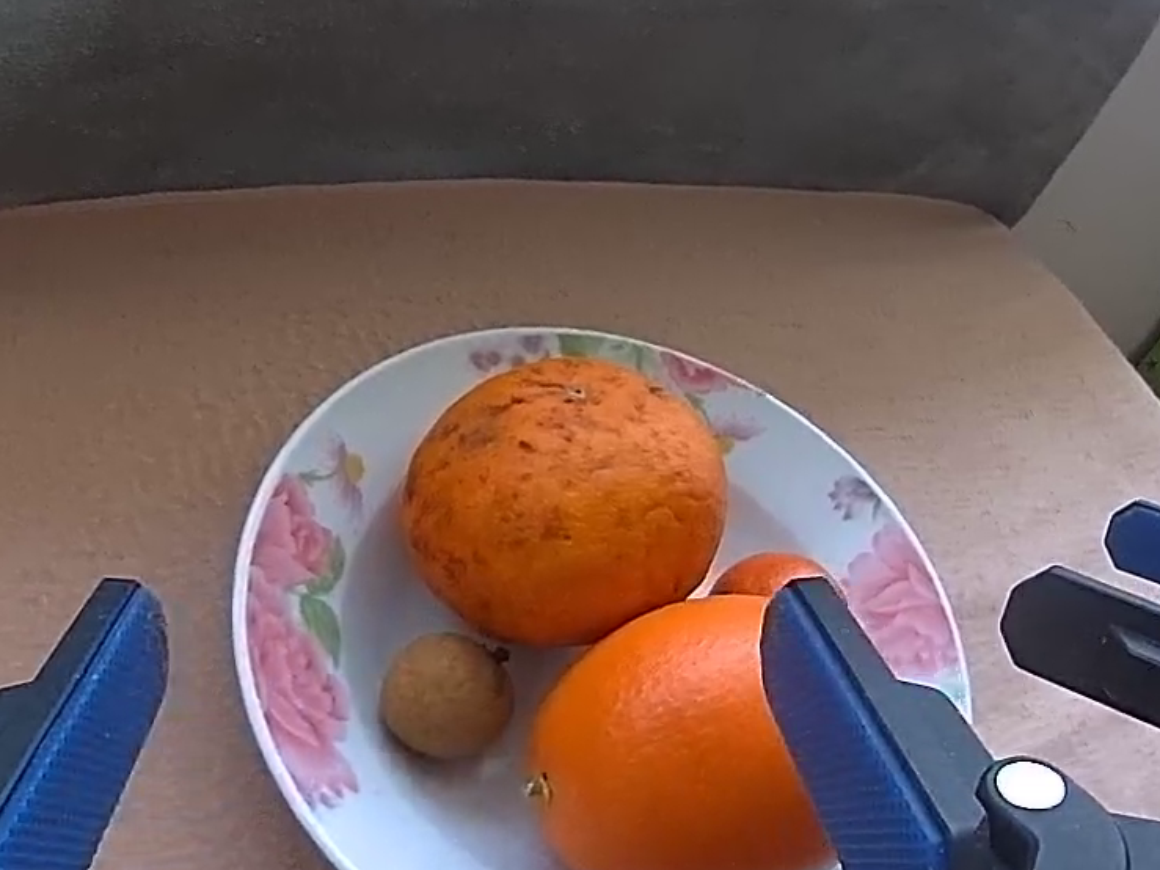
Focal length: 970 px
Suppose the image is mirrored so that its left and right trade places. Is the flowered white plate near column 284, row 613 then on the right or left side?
right
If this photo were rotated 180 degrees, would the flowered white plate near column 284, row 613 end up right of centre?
yes
